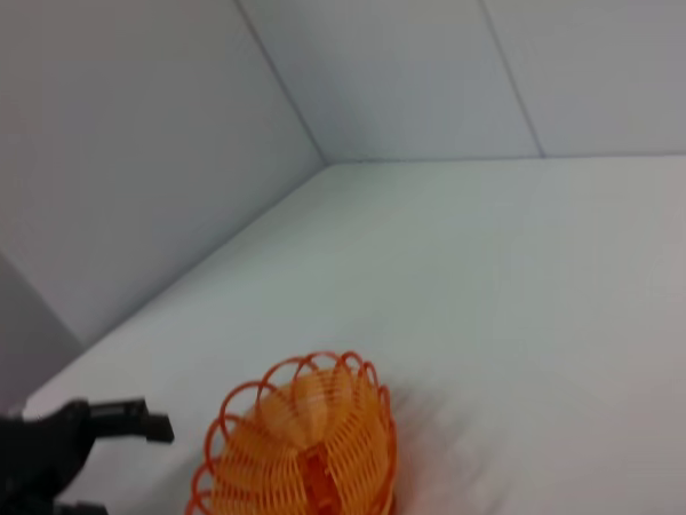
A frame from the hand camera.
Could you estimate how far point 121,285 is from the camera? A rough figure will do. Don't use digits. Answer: Eighty-five centimetres.
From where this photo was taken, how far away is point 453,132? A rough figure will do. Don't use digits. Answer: Seventy centimetres.
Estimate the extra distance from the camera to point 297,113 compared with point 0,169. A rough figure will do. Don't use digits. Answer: Sixteen centimetres.
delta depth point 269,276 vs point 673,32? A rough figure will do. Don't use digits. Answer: Twenty-six centimetres.
